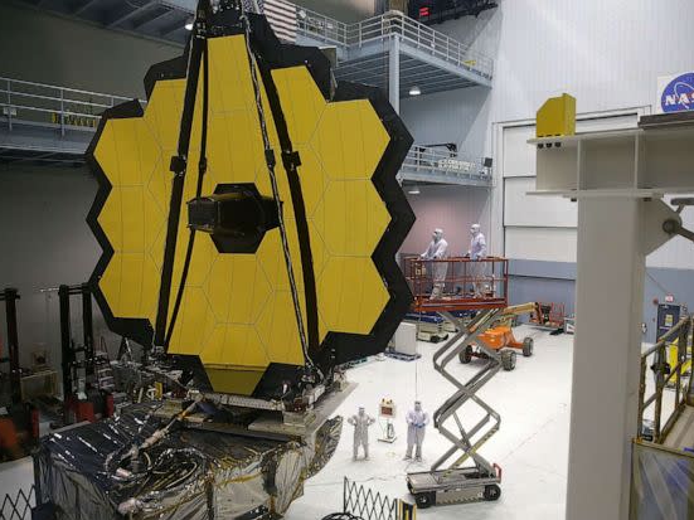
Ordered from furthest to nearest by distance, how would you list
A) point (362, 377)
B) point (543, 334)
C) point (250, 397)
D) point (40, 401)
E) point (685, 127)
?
point (543, 334)
point (362, 377)
point (40, 401)
point (250, 397)
point (685, 127)

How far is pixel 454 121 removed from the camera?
25.0 m

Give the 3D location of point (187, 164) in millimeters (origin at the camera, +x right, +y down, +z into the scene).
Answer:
(-1540, -922, 5157)

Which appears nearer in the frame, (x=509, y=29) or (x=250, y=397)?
(x=250, y=397)

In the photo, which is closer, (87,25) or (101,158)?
(101,158)

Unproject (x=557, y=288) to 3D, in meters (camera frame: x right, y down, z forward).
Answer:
(8.88, 1.22, 22.37)

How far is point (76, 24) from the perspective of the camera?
1384cm

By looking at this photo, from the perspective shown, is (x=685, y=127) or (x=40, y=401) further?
(x=40, y=401)

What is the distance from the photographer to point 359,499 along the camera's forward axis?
28.8 feet

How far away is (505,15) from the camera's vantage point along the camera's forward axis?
22.8 m

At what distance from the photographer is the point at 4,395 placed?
43.4 feet

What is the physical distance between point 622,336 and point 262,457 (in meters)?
3.52

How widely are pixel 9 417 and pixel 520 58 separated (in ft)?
71.6

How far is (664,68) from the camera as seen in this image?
19076mm

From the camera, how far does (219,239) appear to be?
523 cm

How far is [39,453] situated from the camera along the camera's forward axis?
19.5 feet

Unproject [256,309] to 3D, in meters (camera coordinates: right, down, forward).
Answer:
(-0.89, 0.48, 5.22)

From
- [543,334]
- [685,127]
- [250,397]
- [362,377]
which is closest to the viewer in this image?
[685,127]

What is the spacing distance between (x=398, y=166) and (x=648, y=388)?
1454 centimetres

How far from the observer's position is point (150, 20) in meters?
14.6

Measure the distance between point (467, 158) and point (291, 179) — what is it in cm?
2109

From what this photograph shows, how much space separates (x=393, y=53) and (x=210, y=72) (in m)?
14.6

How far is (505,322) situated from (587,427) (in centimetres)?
1328
